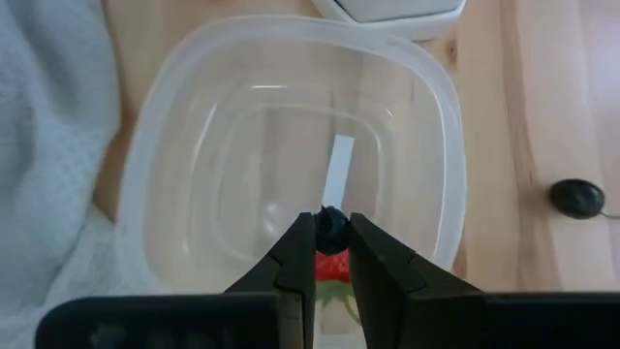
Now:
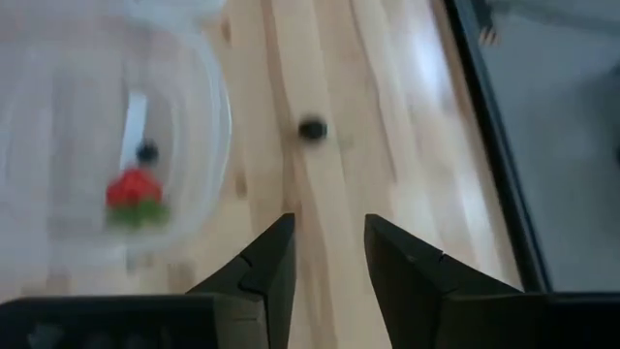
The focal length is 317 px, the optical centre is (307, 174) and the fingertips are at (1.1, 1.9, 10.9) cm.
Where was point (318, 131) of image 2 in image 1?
[584, 197]
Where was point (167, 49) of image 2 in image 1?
[379, 79]
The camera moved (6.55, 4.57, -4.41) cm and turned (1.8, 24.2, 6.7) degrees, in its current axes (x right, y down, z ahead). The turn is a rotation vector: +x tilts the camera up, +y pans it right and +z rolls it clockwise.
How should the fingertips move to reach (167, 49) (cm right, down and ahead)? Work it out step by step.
Same point in image 1: (379, 79)
Lens distortion: small
With the camera's turn undone = (379, 79) rotated by (-1.8, -24.2, -6.7) degrees = (232, 90)
Disparity in x = 232 - 167 = 65 px
Pixels from centre = 232 - 307 = -75 px
Depth = (focal length · move right - pixels from centre · move ahead) / disparity = (317 · 6.55 - (-75) · (-4.41)) / 65 = (2076.35 - 330.75) / 65 = 1745.6 / 65 = 26.9 cm
Right of the camera ≈ -12.1 cm
Down from the camera ≈ -10.7 cm
Offset = (right, down, depth) - fingertips = (-12.1, -10.7, 26.9) - (1.1, 1.9, 10.9) = (-13.2, -12.6, 16.0) cm
If I closed now, would that point be between the fingertips? no
